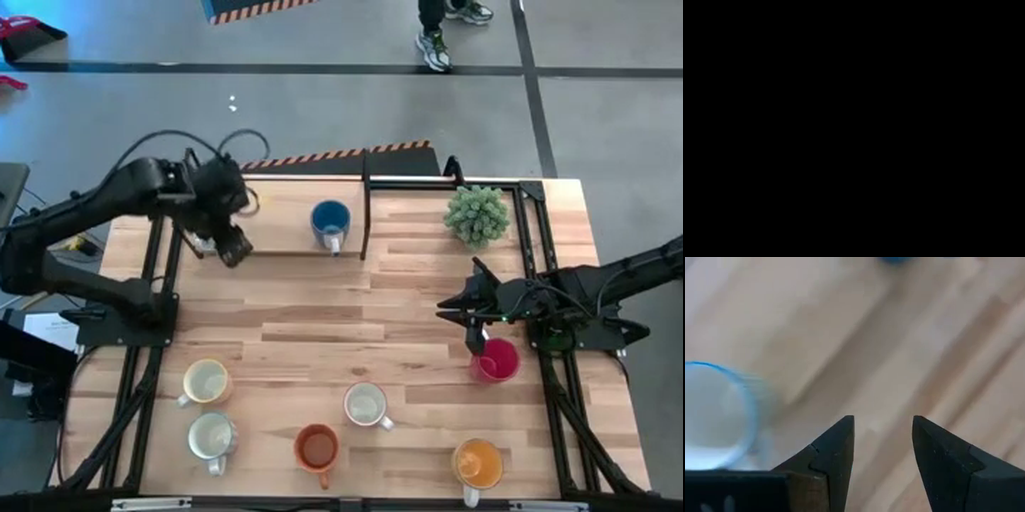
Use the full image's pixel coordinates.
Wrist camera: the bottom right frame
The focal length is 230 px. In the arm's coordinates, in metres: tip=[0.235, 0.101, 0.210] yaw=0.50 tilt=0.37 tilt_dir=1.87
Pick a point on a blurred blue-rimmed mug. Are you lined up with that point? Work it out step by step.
Blurred blue-rimmed mug: pixel (695, 416)
Going straight down, the gripper lands at: (861, 401)
Gap right in the image ≈ -0.133 m
Gap up in the image ≈ -0.003 m
Image right, in the arm's axes = (cos(yaw), sin(yaw)) = (cos(0.50), sin(0.50)) = (0.878, 0.479)
Image up, in the arm's axes = (-sin(yaw), cos(yaw)) = (-0.479, 0.878)
Move = gap right · image right + gap up · image up = -0.133 · (0.878, 0.479) + (-0.003) · (-0.479, 0.878) = (-0.115, -0.066) m
Target = tip + move = (0.235, 0.101) + (-0.115, -0.066) = (0.120, 0.035) m
Distance to move = √((-0.115)² + (-0.066)²) = 0.133 m
Lined up (within 0.02 m)? 0.133 ≥ 0.02, so no
